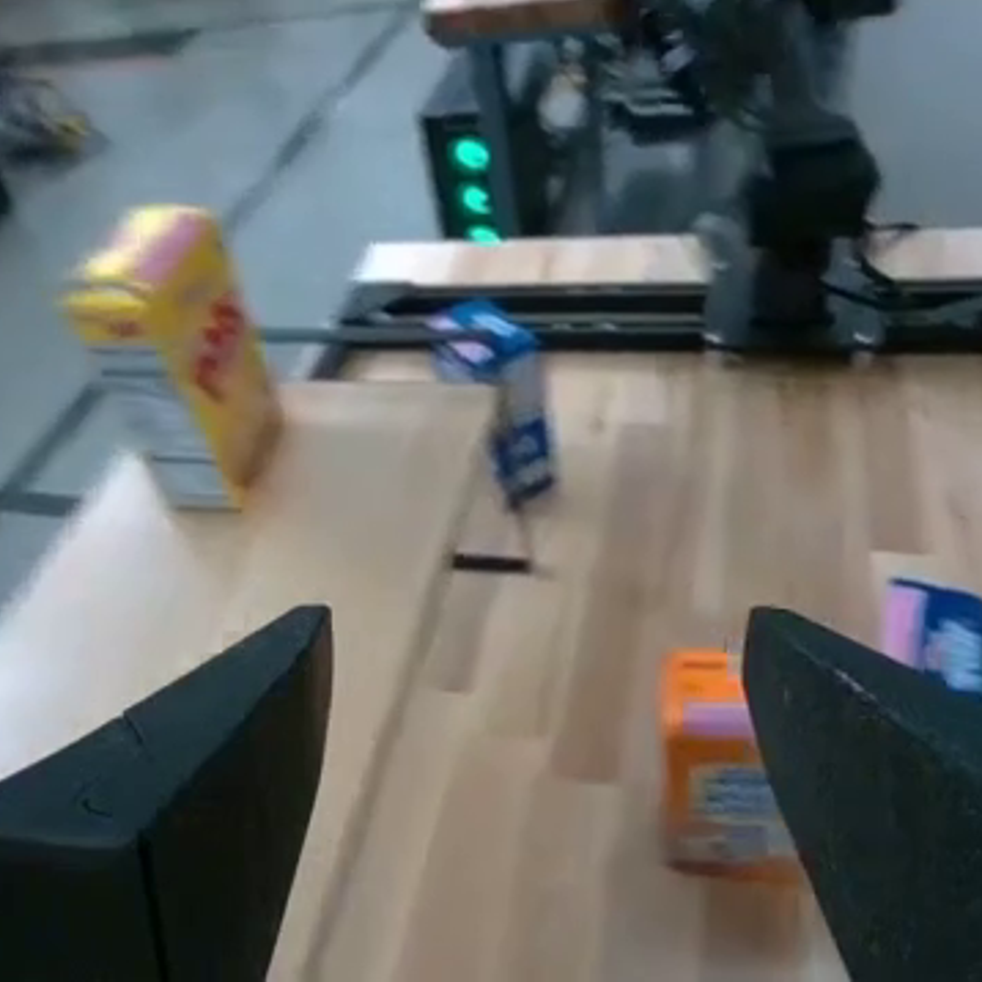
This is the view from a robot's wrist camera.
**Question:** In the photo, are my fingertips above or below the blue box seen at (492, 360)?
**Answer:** The fingertips appear below the blue box seen at (492, 360) in the photo.

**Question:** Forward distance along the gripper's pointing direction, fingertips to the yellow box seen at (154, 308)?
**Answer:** In the pointing direction, the distance still to close between the jaws and the yellow box seen at (154, 308) is 0.264 m.

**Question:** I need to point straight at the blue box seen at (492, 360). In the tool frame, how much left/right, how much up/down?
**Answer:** To line the gripper up with the blue box seen at (492, 360) in its own frame, it should move 0.002 m to the right and 0.051 m down.

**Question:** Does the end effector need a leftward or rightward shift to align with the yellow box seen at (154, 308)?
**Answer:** Aligning the TCP with the yellow box seen at (154, 308) requires a shift to the left.

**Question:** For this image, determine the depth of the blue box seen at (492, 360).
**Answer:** The camera is separated from the blue box seen at (492, 360) by 0.536 m.

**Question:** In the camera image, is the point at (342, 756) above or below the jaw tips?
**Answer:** The point at (342, 756) appears below the jaw tips in the camera image.

